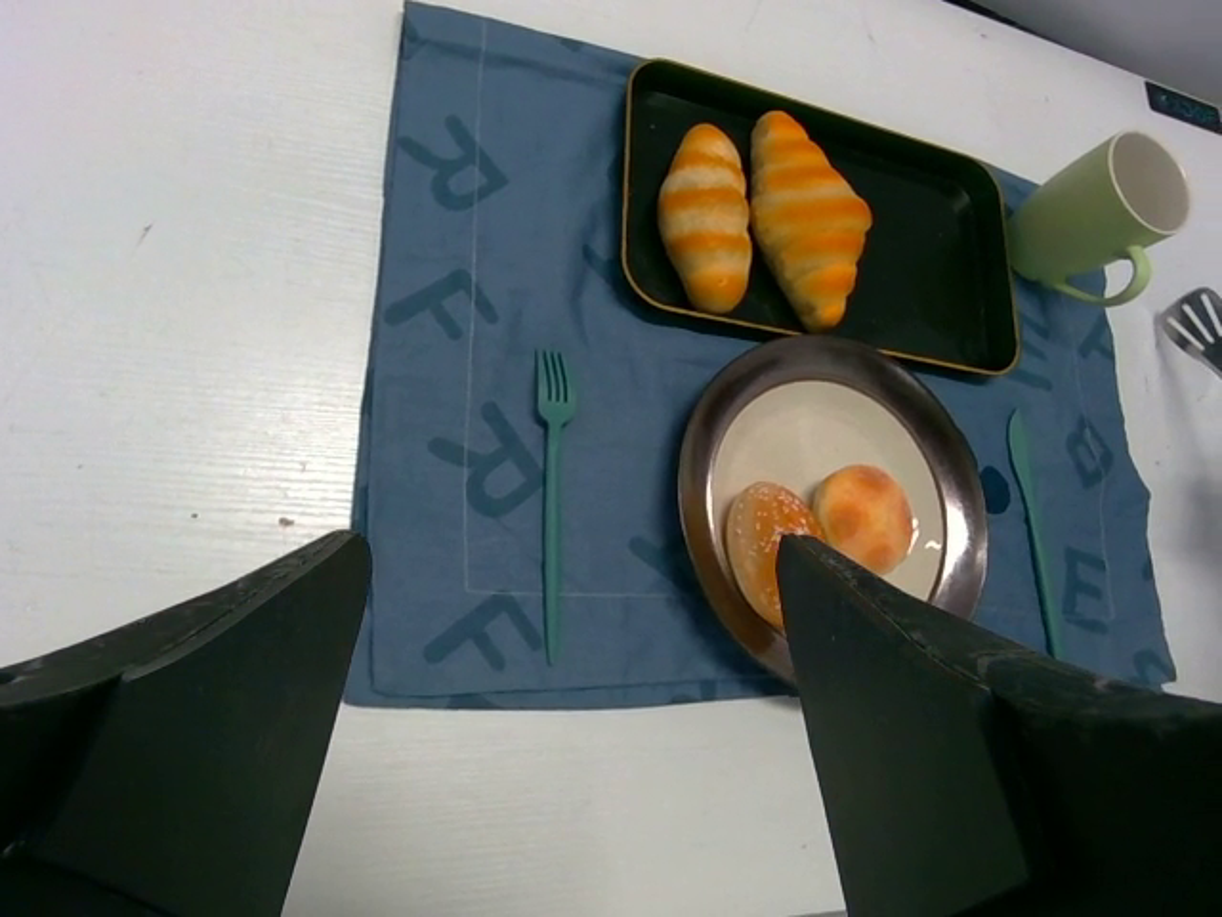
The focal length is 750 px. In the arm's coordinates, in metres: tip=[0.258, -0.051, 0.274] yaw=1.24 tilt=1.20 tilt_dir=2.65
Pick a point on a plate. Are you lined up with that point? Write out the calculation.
Plate: at (808, 405)
Going straight down, the gripper lands at: (405, 629)
Offset right in the picture: about 0.240 m
Offset up in the picture: about 0.145 m
Picture right, in the arm's axes = (cos(yaw), sin(yaw)) = (cos(1.24), sin(1.24)) = (0.325, 0.946)
Picture up, in the arm's axes = (-sin(yaw), cos(yaw)) = (-0.946, 0.325)
Move = offset right * picture right + offset up * picture up = 0.240 * (0.325, 0.946) + 0.145 * (-0.946, 0.325) = (-0.059, 0.274) m
Target = tip + move = (0.258, -0.051) + (-0.059, 0.274) = (0.199, 0.223) m
Length of the move = sqrt((-0.059)^2 + 0.274^2) = 0.280 m
Lined up (within 0.02 m)? 0.280 >= 0.02, so no
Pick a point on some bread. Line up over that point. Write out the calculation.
Bread: at (701, 201)
Going straight down, the gripper lands at: (405, 629)
Offset right in the picture: about 0.154 m
Offset up in the picture: about 0.258 m
Picture right, in the arm's axes = (cos(yaw), sin(yaw)) = (cos(1.24), sin(1.24)) = (0.325, 0.946)
Picture up, in the arm's axes = (-sin(yaw), cos(yaw)) = (-0.946, 0.325)
Move = offset right * picture right + offset up * picture up = 0.154 * (0.325, 0.946) + 0.258 * (-0.946, 0.325) = (-0.194, 0.230) m
Target = tip + move = (0.258, -0.051) + (-0.194, 0.230) = (0.064, 0.179) m
Length of the move = sqrt((-0.194)^2 + 0.230^2) = 0.301 m
Lined up before moving (within 0.02 m)? 0.301 >= 0.02, so no
